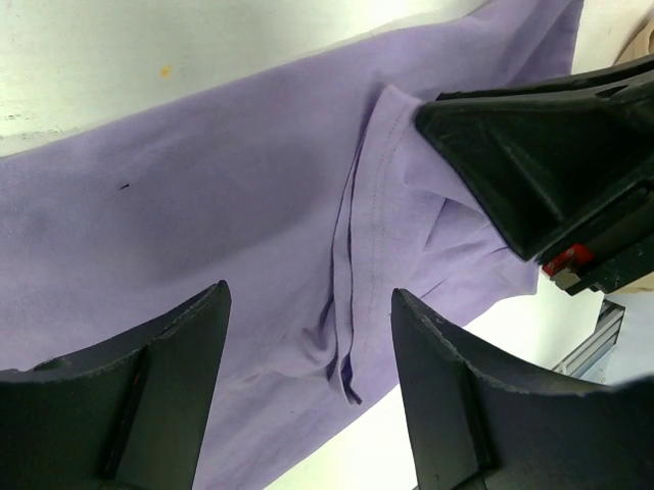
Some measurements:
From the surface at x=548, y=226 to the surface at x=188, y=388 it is 14.2 cm.
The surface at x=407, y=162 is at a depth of 21.1 cm.
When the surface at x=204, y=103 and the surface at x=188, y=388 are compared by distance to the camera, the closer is the surface at x=188, y=388.
